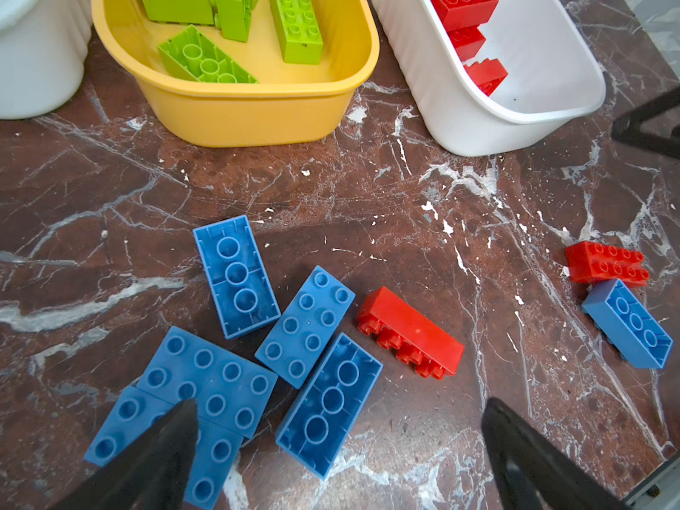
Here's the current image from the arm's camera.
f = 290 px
> Say how far the spot at 197,268 is from the loose blue bricks at 237,275.
33 millimeters.
> Length of the straight line joining the spot at 290,425 and the spot at 635,15?
817 millimeters.
> I want the one farther from the camera, the spot at 554,351 or the loose blue bricks at 237,275.
The spot at 554,351.
> Which has the larger depth value, the spot at 565,58 or the spot at 158,250?
The spot at 565,58.
> Compare the spot at 290,425 with the spot at 197,268: which one is closer to the camera?
The spot at 290,425.
